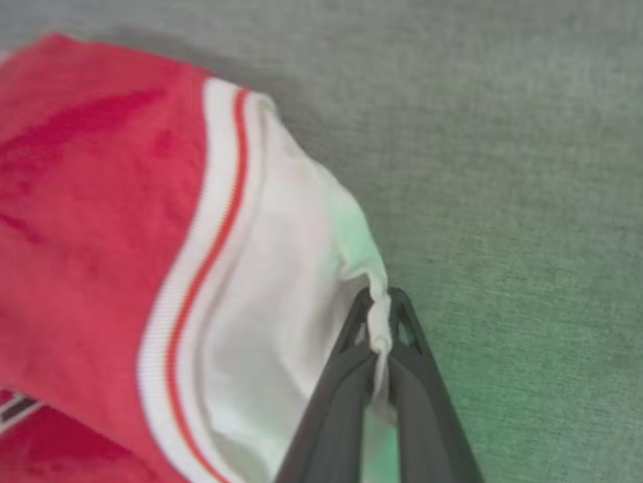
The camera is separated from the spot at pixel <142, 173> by eleven centimetres.
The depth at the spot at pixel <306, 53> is eleven centimetres.
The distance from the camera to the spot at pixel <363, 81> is eleven centimetres.
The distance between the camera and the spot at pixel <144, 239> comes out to eleven centimetres.
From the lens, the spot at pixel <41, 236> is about twelve centimetres away.
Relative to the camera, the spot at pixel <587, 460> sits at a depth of nine centimetres.
